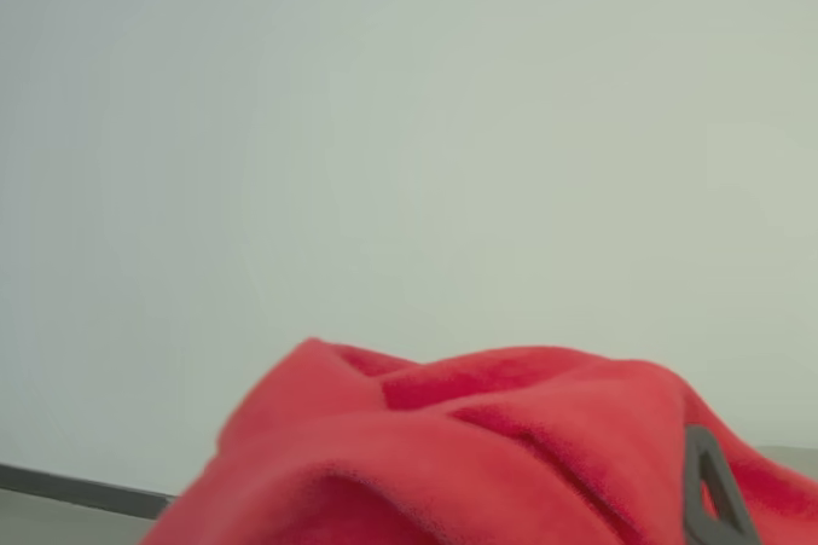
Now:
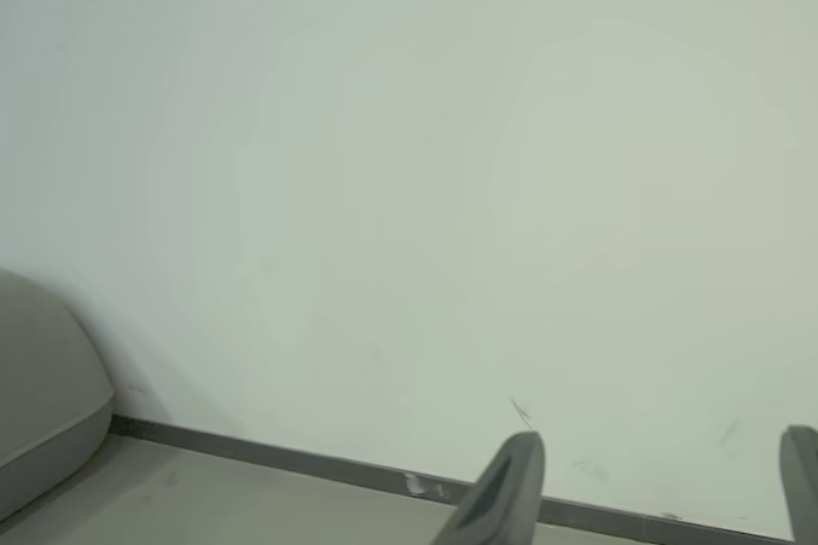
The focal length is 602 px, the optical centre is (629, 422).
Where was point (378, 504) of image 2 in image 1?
[133, 530]
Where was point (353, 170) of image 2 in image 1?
[111, 178]
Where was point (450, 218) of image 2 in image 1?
[215, 234]
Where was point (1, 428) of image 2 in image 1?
out of view
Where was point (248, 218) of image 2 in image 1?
out of view
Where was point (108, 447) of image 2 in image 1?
out of view
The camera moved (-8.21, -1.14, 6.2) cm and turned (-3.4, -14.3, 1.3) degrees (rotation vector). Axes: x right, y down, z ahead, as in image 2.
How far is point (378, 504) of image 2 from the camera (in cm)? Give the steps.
In image 1: (133, 530)
Lens distortion: too large to triangulate
Depth by eye ≈ 86.5 cm
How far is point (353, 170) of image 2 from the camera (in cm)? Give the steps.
In image 1: (111, 178)
Lens distortion: too large to triangulate
Depth by eye ≈ 61.7 cm
